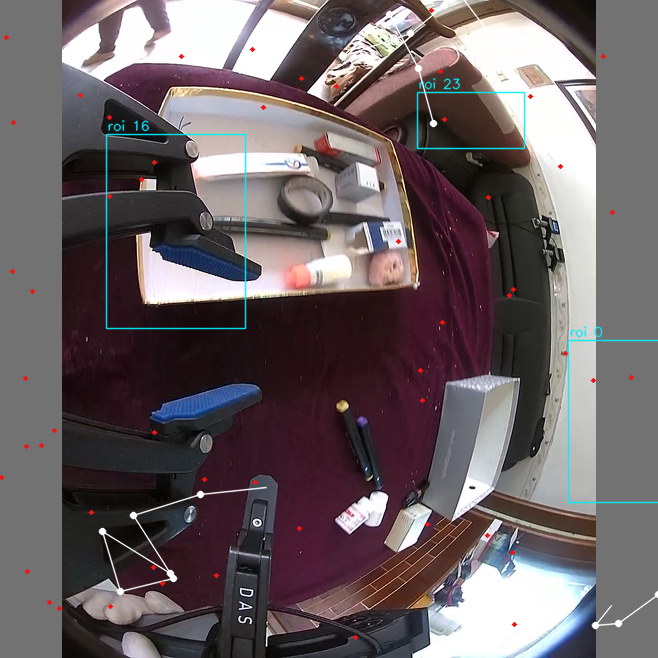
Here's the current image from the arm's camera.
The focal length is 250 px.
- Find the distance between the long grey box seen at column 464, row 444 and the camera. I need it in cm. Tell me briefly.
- About 36.4 cm from the camera.
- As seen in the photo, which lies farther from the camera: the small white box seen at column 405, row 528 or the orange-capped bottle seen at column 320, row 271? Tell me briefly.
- Looks like the small white box.
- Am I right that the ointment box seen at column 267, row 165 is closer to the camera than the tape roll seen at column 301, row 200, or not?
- Yes
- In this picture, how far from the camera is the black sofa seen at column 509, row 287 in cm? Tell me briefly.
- Depth: 105.3 cm.
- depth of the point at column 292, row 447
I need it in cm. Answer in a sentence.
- It's roughly 26.5 cm from the lens.
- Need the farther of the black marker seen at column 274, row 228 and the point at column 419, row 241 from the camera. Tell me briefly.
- The point at column 419, row 241, I'd say.
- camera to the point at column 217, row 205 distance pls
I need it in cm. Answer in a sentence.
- That's 20.9 cm.
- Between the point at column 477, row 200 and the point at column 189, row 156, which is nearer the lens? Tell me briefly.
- the point at column 189, row 156
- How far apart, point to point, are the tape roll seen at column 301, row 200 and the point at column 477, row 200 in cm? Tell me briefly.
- Roughly 137.2 cm.
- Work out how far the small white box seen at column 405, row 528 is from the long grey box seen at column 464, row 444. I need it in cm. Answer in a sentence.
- That's roughly 21.0 cm.
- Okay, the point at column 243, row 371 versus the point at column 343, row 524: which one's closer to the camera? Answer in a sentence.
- The closer one is the point at column 243, row 371.
